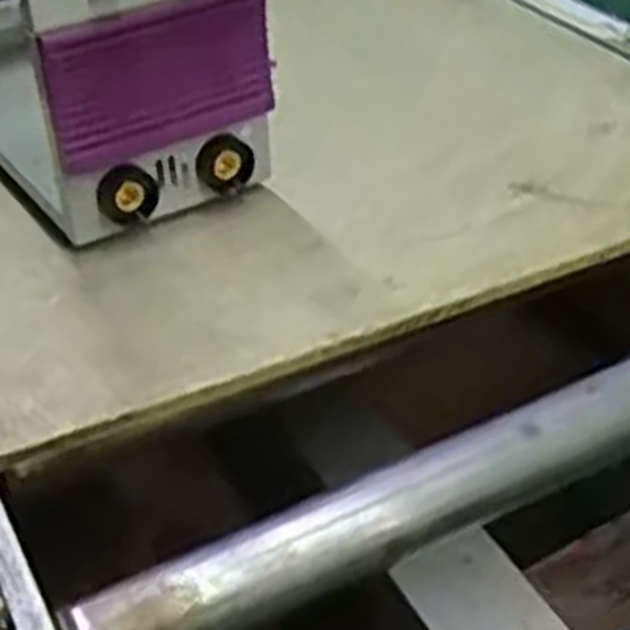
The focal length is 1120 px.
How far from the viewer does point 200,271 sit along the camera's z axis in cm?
73.1

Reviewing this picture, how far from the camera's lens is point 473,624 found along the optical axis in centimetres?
81.1

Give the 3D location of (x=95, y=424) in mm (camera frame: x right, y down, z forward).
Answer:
(-120, 60, 610)

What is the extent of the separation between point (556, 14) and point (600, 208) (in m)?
0.325

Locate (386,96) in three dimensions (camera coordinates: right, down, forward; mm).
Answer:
(57, -174, 899)

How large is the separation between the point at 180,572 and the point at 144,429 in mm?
110

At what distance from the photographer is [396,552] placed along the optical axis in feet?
1.932

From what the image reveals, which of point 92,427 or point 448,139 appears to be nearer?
point 92,427

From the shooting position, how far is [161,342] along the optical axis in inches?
26.00

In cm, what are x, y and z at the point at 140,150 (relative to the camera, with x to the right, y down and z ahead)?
(-11.1, -10.5, 71.7)

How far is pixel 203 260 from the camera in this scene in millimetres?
739

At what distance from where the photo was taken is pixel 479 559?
81.4 centimetres

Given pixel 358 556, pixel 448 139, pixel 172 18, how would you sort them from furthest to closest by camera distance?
pixel 448 139 > pixel 172 18 > pixel 358 556

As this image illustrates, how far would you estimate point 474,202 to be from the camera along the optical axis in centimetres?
80.4

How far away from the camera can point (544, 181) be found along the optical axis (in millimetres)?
821

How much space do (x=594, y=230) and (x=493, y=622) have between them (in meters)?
0.295

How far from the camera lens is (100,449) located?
630mm

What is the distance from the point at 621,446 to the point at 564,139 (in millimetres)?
291

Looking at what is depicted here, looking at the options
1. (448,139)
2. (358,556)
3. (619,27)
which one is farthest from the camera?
(619,27)

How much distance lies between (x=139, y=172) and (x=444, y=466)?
281 mm

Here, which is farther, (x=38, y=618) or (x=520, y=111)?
(x=520, y=111)

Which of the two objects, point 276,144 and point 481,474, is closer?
point 481,474

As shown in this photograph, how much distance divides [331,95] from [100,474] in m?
0.390
